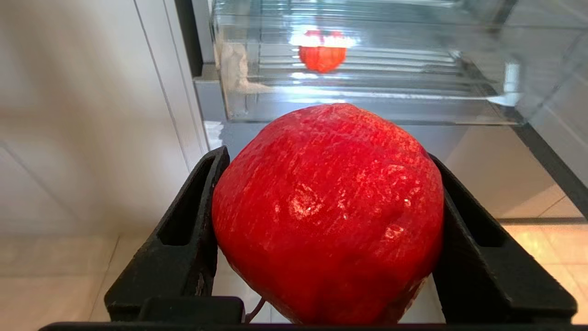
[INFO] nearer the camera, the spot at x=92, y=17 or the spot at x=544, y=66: the spot at x=544, y=66
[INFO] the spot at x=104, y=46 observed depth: 579 mm
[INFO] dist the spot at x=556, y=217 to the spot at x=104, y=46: 1747 mm
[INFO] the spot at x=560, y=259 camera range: 1229 mm
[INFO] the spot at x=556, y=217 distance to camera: 1283 mm
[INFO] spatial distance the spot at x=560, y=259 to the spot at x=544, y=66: 1232 mm
